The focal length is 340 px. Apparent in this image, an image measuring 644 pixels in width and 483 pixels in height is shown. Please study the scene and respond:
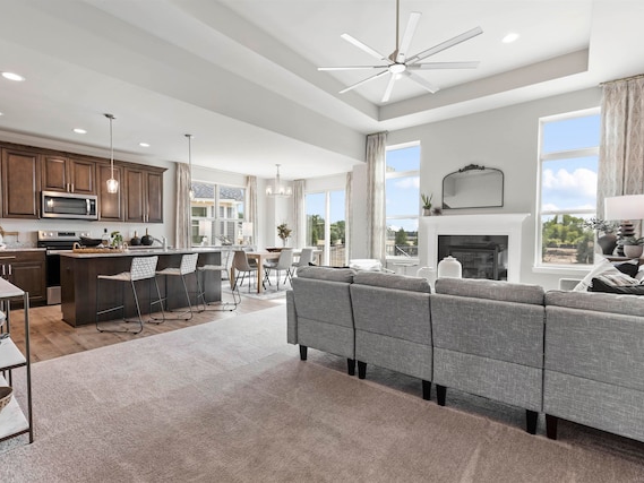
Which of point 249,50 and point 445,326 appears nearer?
point 445,326

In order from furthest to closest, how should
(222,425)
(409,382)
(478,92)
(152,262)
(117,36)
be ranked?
(478,92) > (152,262) > (117,36) > (409,382) > (222,425)

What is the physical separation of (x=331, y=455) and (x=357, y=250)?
18.1 ft

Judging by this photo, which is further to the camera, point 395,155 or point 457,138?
point 395,155

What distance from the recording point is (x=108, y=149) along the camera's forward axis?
6262 millimetres

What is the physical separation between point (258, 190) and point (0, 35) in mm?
6797

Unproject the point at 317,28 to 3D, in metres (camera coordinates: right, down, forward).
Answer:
(-0.05, -2.41, 3.85)

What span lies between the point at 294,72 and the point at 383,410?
397 centimetres

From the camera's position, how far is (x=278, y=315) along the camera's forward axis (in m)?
4.70

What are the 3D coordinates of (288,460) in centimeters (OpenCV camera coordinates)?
(-17, 110, 170)

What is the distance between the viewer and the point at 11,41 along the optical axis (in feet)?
8.54

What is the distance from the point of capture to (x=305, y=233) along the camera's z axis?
949 cm

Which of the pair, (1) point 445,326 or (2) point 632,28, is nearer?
(1) point 445,326

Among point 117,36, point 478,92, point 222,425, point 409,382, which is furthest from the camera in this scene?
point 478,92

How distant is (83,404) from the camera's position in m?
2.22

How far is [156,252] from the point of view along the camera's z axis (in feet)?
15.1

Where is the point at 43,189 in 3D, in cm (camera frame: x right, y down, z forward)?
(-454, -85, 541)

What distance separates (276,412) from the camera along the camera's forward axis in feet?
7.04

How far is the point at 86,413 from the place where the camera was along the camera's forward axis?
6.92ft

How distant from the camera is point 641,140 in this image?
4.38 m

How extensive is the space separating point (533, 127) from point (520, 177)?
0.76 meters

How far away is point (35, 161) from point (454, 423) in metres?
6.71

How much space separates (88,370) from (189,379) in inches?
35.8
